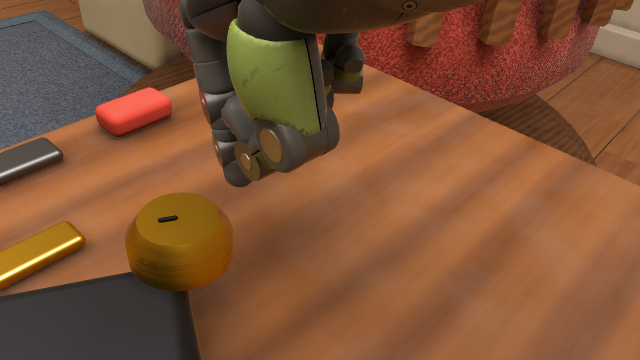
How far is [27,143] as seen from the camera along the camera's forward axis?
0.360 metres

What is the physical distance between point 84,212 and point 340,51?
0.618ft

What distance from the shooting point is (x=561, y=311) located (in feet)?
0.953

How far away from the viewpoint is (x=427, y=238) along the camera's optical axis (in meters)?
0.328

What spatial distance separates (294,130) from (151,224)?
0.250ft

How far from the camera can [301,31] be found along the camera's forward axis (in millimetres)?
171

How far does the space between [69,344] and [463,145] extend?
303 mm

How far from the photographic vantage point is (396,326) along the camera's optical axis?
10.84 inches

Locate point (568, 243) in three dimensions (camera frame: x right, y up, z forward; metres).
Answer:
(0.150, -0.038, 0.333)

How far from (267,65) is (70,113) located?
183.7 centimetres

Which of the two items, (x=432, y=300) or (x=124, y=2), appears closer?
(x=432, y=300)

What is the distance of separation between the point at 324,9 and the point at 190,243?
0.107 meters

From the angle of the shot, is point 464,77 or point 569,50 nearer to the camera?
point 464,77

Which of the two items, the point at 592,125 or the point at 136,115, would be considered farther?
the point at 592,125

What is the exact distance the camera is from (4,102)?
6.038 ft

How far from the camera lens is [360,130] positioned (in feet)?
1.372

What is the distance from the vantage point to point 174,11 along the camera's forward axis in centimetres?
115.2

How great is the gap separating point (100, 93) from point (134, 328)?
1.896 metres

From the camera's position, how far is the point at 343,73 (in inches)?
9.39

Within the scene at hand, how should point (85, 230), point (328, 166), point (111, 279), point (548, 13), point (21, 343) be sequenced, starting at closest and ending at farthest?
point (21, 343) → point (111, 279) → point (85, 230) → point (328, 166) → point (548, 13)

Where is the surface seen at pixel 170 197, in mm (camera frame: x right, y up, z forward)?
(-64, -7, 235)

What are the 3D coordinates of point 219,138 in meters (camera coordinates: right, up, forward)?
(-0.044, 0.018, 0.240)

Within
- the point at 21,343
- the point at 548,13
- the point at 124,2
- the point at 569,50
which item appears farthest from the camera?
the point at 124,2
